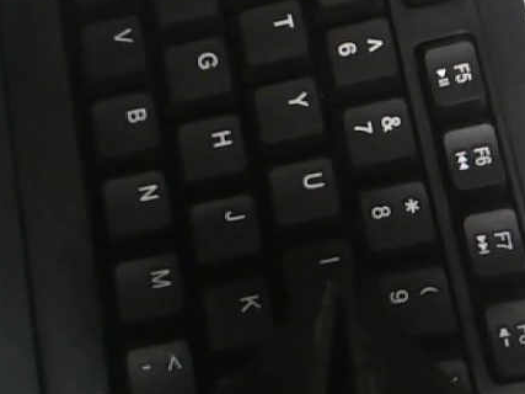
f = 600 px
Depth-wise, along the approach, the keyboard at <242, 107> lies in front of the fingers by 37 mm.
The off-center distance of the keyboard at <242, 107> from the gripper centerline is 22 mm left.
